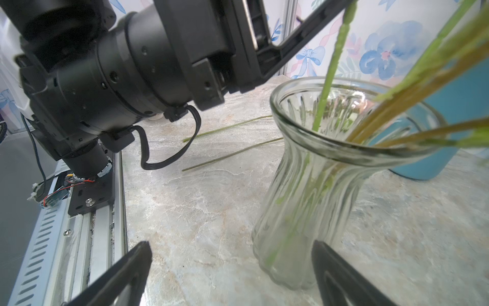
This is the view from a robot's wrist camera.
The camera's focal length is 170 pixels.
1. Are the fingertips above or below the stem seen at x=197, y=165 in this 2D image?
Below
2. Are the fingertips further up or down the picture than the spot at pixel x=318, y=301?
Up
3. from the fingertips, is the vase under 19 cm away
Yes
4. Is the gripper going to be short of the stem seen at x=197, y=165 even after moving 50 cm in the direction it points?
No
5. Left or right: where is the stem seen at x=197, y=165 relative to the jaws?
left
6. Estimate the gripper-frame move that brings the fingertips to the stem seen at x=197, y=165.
7.2 cm to the left, 10.9 cm down and 27.1 cm forward
